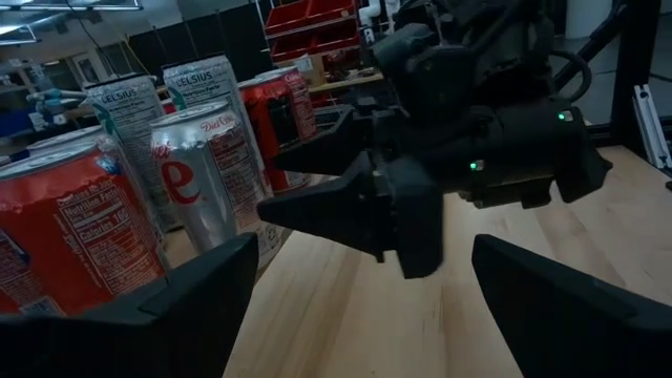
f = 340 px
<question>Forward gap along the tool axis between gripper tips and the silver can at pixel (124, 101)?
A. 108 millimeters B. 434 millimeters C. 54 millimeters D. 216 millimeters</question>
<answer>D.</answer>
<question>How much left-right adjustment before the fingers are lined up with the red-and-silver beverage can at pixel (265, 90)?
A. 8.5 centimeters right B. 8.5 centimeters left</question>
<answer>B.</answer>
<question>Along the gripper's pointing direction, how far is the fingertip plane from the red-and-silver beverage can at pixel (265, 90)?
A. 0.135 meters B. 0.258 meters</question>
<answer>B.</answer>
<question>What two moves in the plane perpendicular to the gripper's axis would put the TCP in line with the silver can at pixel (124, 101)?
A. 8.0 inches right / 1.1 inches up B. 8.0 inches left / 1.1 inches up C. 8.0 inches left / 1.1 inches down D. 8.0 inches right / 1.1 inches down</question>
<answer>B.</answer>
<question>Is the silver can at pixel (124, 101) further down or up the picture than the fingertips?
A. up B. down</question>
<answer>A.</answer>
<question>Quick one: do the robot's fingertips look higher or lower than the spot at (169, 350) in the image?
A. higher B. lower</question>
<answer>A.</answer>
